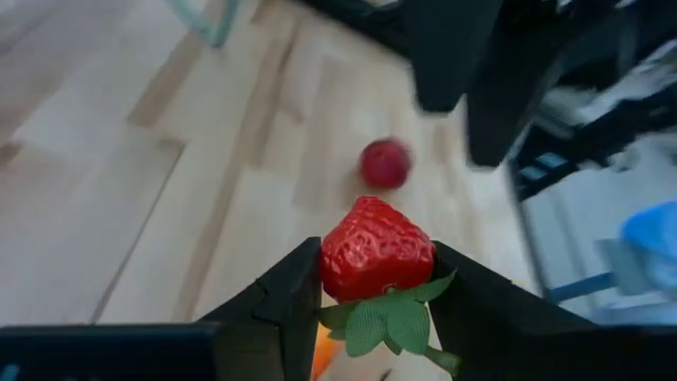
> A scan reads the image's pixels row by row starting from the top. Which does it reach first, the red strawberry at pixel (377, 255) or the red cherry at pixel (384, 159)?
The red cherry.
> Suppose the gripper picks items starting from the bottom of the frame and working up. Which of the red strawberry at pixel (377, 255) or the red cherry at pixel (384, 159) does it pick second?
The red cherry.
